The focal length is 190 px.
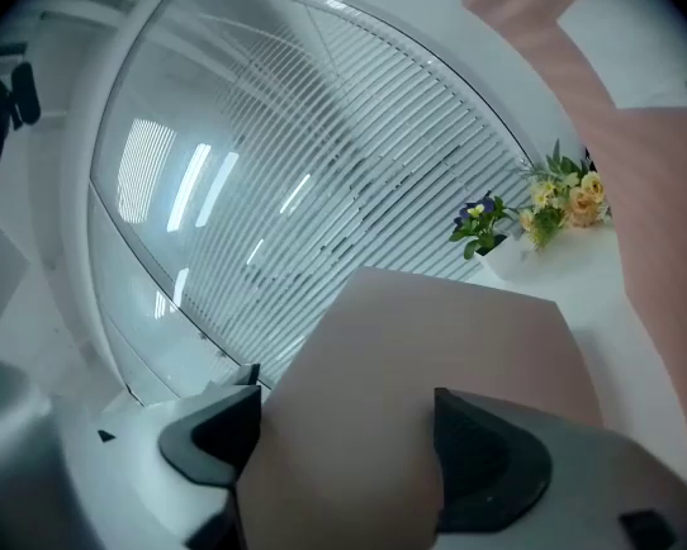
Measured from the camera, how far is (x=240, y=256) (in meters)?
0.520

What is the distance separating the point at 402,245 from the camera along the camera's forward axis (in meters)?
0.429

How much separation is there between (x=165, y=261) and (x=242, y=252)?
41.2cm

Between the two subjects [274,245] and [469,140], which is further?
[274,245]

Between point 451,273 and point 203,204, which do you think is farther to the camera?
point 203,204

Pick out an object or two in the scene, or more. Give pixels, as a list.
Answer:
- broad beige box (444, 351)

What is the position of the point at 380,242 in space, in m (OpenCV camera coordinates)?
(0.085, -0.075, 0.435)

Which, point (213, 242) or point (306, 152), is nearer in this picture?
point (306, 152)

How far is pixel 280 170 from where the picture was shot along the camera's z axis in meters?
0.424

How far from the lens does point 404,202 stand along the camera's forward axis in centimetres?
40.0

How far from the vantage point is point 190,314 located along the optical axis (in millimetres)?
633

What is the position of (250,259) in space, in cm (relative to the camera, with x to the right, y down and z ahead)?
(-26.4, -4.8, 51.7)

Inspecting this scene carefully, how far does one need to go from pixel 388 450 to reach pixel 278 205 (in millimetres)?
497

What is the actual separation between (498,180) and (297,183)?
17.98 inches

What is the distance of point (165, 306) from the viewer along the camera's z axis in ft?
2.064

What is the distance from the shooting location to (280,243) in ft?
1.593

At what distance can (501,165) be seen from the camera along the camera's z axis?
1.080ft

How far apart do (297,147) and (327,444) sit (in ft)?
1.670
